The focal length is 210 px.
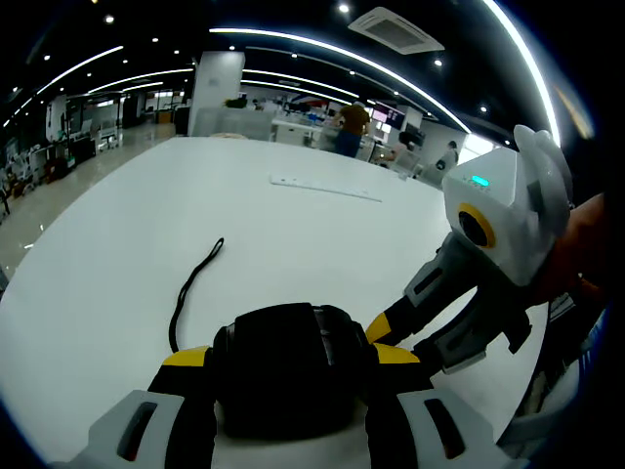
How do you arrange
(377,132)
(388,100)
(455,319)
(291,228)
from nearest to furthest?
(455,319) → (291,228) → (377,132) → (388,100)

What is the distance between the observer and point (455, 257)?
4.70 inches

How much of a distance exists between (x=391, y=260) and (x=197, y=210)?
306mm

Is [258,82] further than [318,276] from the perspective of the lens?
Yes

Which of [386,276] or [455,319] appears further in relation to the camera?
[386,276]

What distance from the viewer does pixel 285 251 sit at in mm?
256

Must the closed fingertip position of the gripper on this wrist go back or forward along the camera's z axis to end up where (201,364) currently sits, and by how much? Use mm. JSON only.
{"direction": "back", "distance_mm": 40}

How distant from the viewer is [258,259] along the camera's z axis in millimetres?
234

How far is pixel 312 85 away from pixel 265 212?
655.8 cm

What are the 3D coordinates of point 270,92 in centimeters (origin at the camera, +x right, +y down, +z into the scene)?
(-86.6, -459.7, 488.8)

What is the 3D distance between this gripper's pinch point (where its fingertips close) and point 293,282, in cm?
10.5

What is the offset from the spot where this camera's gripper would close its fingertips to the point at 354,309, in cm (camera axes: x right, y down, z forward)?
(5.2, 0.6, 8.9)

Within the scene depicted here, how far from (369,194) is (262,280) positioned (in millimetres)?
440

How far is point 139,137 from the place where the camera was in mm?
3294

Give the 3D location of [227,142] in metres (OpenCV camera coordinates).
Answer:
(-0.303, -0.435, 0.747)

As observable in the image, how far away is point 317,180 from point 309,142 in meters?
2.814

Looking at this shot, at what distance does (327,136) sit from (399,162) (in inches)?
44.45

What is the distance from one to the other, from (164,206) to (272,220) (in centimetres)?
18.0

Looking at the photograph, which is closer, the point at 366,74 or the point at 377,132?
the point at 377,132

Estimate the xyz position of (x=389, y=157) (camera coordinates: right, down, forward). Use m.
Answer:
(1.290, -1.292, 2.617)

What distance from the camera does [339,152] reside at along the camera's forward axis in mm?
2732

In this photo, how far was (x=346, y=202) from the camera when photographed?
0.442 m

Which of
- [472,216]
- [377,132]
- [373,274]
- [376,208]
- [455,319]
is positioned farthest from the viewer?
[377,132]

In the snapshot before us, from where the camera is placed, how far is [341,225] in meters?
0.347

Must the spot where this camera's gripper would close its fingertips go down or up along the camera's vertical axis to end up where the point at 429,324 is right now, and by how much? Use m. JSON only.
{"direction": "down", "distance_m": 0.036}

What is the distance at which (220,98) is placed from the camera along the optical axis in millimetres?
3877

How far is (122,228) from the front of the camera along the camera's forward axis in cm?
21.3
